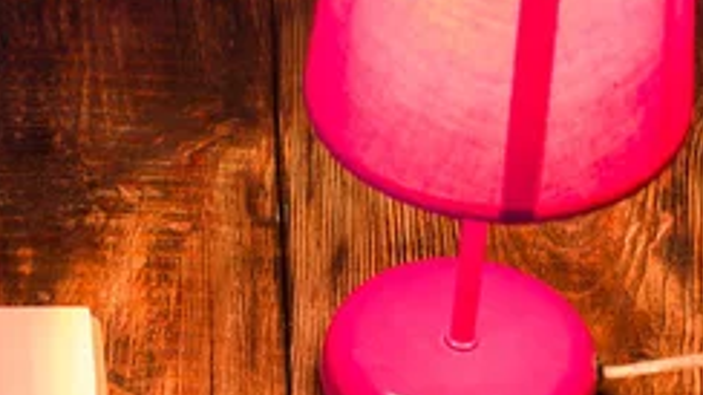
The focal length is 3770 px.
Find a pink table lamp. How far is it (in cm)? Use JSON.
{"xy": [502, 41], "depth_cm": 130.7}
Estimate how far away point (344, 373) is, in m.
1.504
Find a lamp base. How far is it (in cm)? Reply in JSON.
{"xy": [453, 382], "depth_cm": 150.2}
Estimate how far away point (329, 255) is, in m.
1.569
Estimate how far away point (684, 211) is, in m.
1.577
